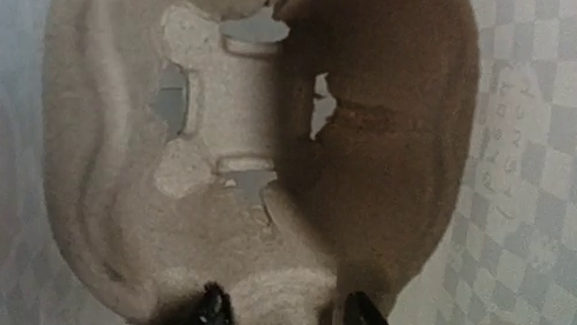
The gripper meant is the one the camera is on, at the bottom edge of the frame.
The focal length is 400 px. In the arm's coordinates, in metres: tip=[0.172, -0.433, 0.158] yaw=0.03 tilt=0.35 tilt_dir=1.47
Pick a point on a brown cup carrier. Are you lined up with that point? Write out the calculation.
Brown cup carrier: at (151, 221)
Going straight down, the gripper lands at: (285, 310)
Gap right in the picture: about -0.033 m
Gap up in the picture: about 0.024 m
Picture right, in the arm's axes = (cos(yaw), sin(yaw)) = (cos(0.03), sin(0.03)) = (1.000, 0.030)
Picture up, in the arm's axes = (-sin(yaw), cos(yaw)) = (-0.030, 1.000)
Move = gap right * picture right + gap up * picture up = -0.033 * (1.000, 0.030) + 0.024 * (-0.030, 1.000) = (-0.034, 0.023) m
New position = tip + move = (0.172, -0.433) + (-0.034, 0.023) = (0.138, -0.410) m
Length of the move = sqrt((-0.034)^2 + 0.023^2) = 0.041 m
Lined up (within 0.02 m)? 0.041 >= 0.02, so no
